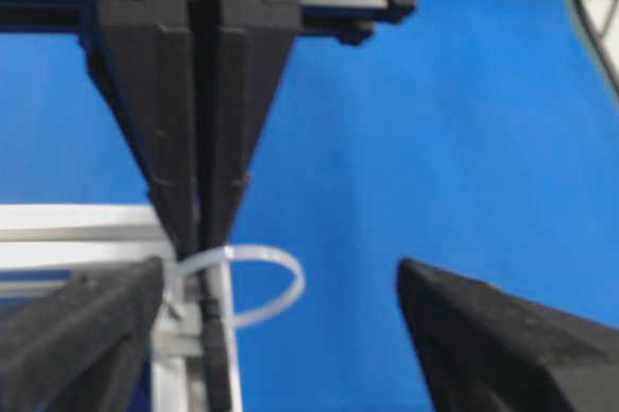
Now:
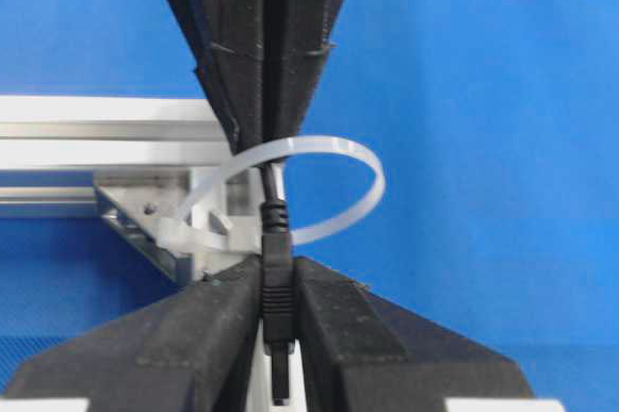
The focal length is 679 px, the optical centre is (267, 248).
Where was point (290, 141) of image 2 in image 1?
[220, 250]
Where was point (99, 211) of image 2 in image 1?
hidden
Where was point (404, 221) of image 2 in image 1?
[333, 301]
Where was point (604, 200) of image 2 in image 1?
[504, 276]
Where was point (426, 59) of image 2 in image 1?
[353, 158]
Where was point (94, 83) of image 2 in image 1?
[69, 189]
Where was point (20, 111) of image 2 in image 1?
[7, 220]
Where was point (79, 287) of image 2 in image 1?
hidden
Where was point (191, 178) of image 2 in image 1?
hidden
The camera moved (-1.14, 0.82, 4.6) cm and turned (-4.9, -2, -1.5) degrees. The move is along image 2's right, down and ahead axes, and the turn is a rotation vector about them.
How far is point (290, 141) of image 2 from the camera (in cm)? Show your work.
In image 1: (220, 250)
Lens distortion: small
Corrected for the turn = (220, 250) rotated by (4.9, 2, 1.5) degrees = (244, 191)
Disparity in y = 191 - 141 = 50 px
Pixels from centre = 191 - 248 = -57 px
Depth = (focal length * move down - pixels from centre * move ahead) / disparity = (679 * 0.82 - (-57) * 4.6) / 50 = (556.78 - (-262.2)) / 50 = 818.98 / 50 = 16.4 cm
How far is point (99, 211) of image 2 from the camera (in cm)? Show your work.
In image 1: hidden, so can't triangulate
Depth by eye ≈ 22.6 cm
